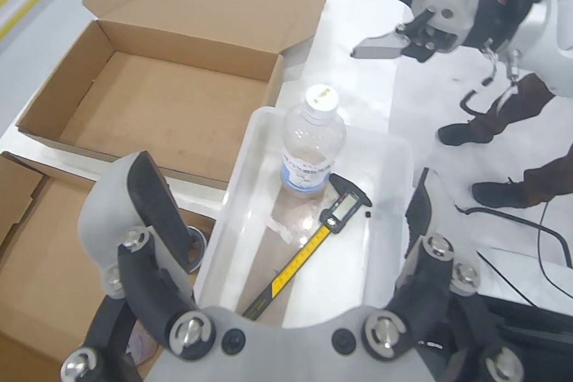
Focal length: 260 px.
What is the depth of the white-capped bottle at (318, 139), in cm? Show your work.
Real size ≈ 6.1 cm
Opposite edges: (283, 138), (344, 141)
Size in the image = √((344 − 283)² + (141 − 138)²) = 61 px
Distance = focal length × real size ÷ size in the image = 260 × 6.1 ÷ 61 = 26.0 cm
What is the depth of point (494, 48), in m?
0.25
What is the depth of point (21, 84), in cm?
141.2
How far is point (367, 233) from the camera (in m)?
0.36
